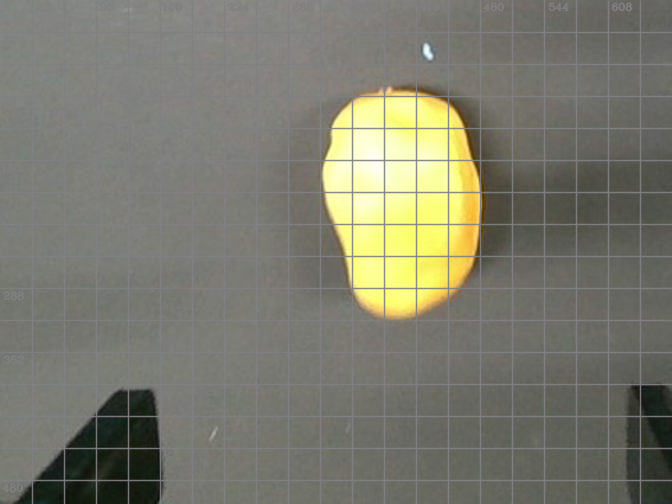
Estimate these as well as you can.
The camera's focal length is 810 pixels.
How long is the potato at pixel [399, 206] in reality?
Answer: 8.7 centimeters, roughly.
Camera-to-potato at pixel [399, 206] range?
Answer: Estimated at 30.4 centimeters.
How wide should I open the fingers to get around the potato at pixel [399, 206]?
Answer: About 6.0 centimeters across.
